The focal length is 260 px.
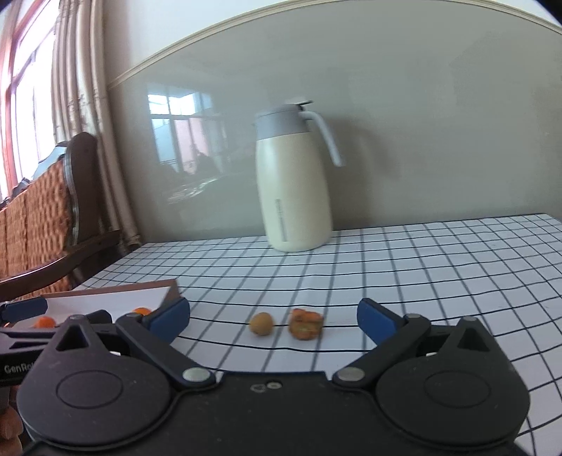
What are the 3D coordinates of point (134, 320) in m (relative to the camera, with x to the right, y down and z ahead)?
(-0.051, 0.030, 0.082)

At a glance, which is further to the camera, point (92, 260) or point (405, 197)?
point (92, 260)

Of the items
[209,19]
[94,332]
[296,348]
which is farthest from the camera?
[209,19]

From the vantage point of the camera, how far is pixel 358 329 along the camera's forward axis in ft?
0.87

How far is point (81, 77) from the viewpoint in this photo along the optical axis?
1.891 ft

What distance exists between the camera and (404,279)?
1.092 feet

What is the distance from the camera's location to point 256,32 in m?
0.49

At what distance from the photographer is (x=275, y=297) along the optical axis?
36.1cm

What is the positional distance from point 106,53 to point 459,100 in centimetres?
110.0

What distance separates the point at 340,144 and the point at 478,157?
333mm

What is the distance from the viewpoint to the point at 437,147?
47.0 cm

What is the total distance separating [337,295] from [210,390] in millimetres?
301

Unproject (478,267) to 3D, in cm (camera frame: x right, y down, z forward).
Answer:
(30.4, 4.3, 30.6)

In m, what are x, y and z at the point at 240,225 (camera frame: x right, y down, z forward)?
(-0.092, -0.033, 0.670)

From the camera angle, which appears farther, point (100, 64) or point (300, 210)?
point (100, 64)

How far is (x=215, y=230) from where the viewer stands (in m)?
0.70

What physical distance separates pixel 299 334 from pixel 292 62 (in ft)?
1.81

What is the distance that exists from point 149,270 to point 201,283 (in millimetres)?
176

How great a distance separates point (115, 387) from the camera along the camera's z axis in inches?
1.76

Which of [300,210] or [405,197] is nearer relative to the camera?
[300,210]

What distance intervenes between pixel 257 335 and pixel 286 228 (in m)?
0.24

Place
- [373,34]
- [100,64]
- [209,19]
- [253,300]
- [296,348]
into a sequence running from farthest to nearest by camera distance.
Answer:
[100,64] → [209,19] → [373,34] → [253,300] → [296,348]

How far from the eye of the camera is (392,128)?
48.9 cm
